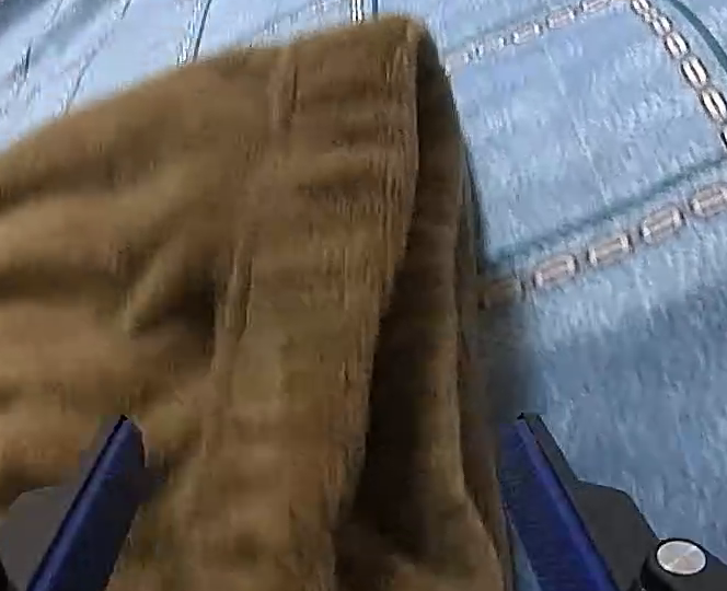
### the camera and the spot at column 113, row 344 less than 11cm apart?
no

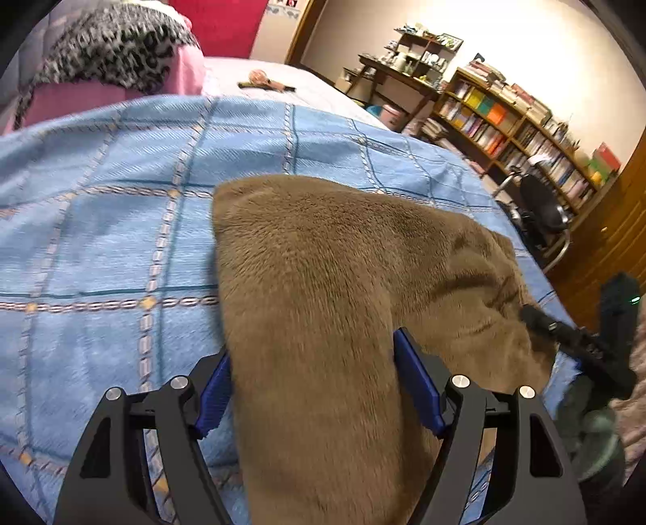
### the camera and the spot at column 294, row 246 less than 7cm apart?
no

